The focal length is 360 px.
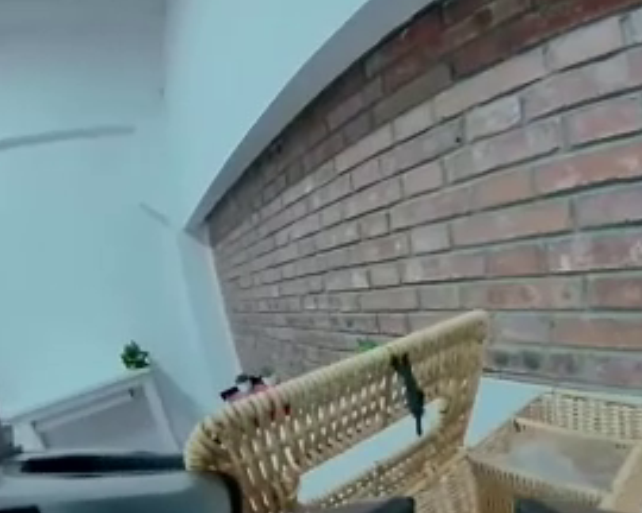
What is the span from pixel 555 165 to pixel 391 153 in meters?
0.365

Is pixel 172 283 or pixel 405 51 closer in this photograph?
pixel 405 51

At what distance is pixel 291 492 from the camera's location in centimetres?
12.6

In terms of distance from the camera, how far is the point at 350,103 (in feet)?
2.764

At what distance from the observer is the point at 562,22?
0.386 meters

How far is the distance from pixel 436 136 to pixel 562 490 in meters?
0.593

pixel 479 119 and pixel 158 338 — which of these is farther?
pixel 158 338

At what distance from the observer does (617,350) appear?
1.155 ft

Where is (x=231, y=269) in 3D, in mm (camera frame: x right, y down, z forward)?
(-450, 61, 1917)

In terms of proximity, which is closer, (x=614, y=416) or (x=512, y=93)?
(x=614, y=416)

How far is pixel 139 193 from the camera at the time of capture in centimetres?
223.4

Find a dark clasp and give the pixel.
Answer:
(412, 395)

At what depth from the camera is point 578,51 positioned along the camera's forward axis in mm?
372

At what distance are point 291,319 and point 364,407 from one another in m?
1.194

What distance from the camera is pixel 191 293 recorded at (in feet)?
7.284

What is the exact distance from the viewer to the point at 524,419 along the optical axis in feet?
0.825

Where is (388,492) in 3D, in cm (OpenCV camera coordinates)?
(3.4, 15.1, 19.9)

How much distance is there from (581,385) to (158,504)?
0.534 metres
